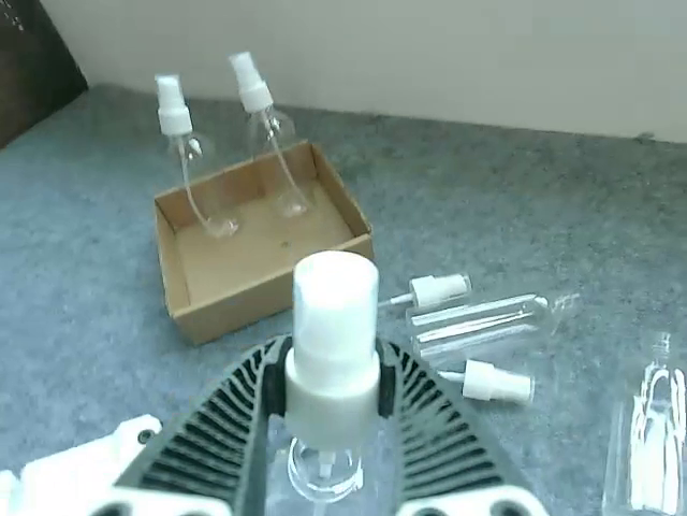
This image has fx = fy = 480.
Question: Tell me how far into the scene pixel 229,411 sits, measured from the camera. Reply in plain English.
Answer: Somewhere near 3.8 inches.

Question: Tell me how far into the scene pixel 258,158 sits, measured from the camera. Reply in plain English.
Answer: Somewhere near 15.6 inches.

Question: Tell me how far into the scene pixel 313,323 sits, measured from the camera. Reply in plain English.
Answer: Somewhere near 4.4 inches.

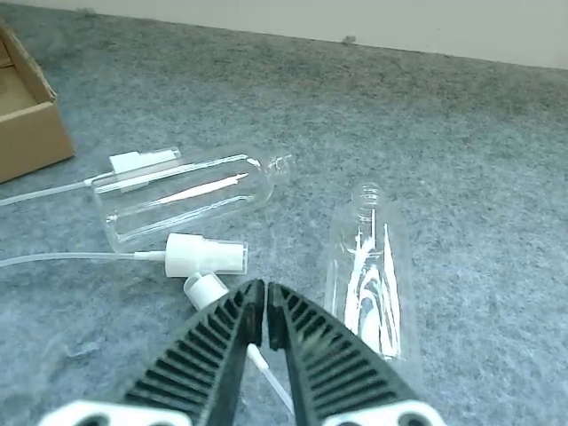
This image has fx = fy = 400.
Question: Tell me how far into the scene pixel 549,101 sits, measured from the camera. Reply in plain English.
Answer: Somewhere near 13.8 inches.

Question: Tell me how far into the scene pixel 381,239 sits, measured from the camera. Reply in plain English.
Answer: Somewhere near 9.3 inches.

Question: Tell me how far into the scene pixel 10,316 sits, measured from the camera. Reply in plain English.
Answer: Somewhere near 7.5 inches.

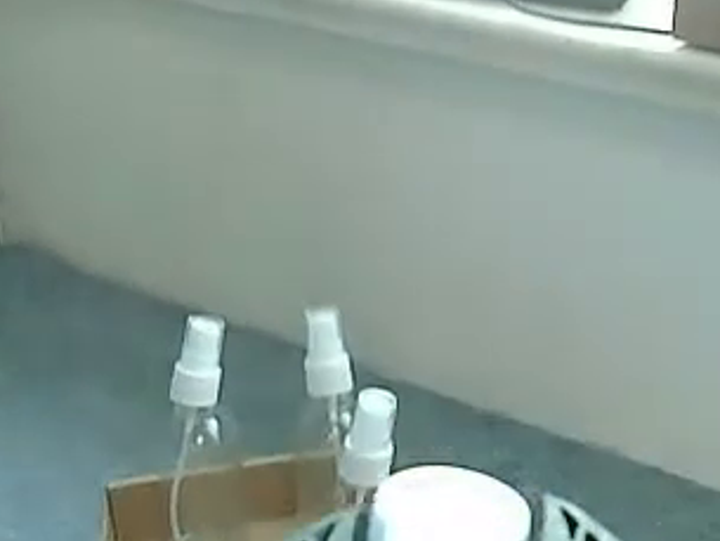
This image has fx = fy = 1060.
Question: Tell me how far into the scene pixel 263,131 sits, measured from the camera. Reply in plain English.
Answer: Somewhere near 27.9 inches.

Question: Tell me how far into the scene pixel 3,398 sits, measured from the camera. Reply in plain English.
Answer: Somewhere near 28.4 inches.

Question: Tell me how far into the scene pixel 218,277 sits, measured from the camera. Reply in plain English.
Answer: Somewhere near 31.1 inches.

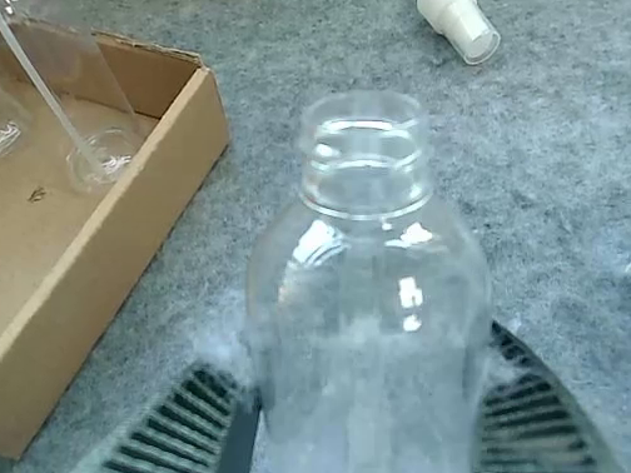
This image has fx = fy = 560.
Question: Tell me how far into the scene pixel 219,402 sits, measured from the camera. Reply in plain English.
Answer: Somewhere near 4.1 inches.

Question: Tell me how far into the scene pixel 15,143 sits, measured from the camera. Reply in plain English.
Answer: Somewhere near 10.3 inches.

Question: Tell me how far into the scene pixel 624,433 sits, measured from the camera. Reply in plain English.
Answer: Somewhere near 6.7 inches.

